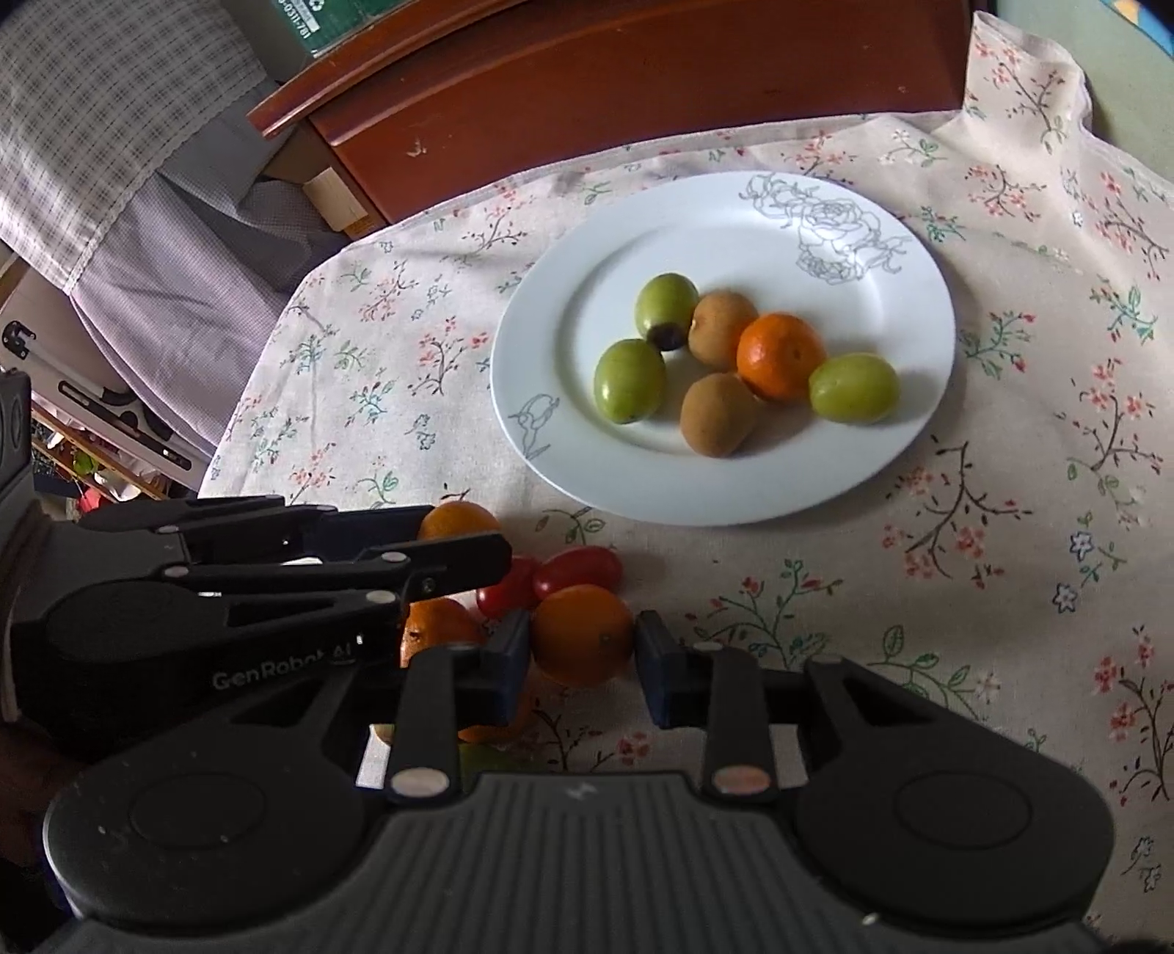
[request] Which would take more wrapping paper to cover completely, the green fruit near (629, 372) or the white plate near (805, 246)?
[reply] the white plate
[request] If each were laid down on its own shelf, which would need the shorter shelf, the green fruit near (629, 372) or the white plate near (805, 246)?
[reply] the green fruit
